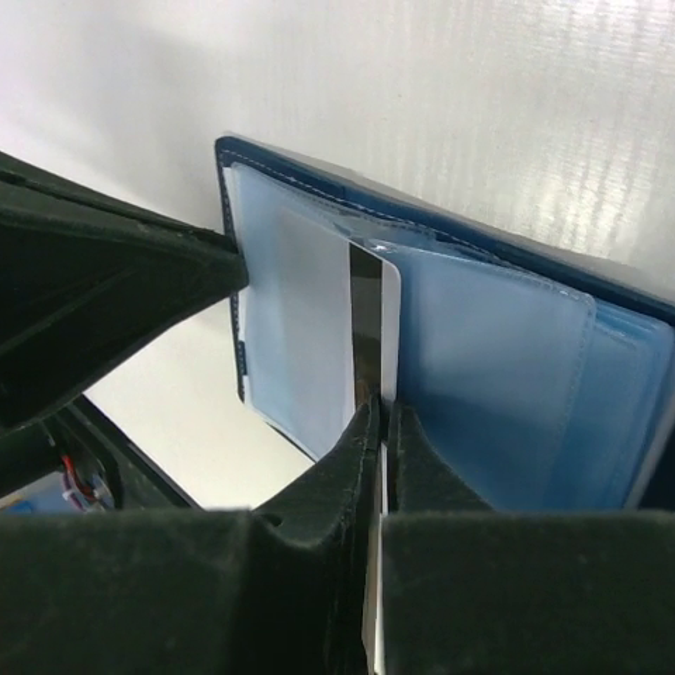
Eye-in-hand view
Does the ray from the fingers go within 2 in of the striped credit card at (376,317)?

yes

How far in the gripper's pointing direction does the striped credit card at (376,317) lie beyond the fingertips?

11 mm

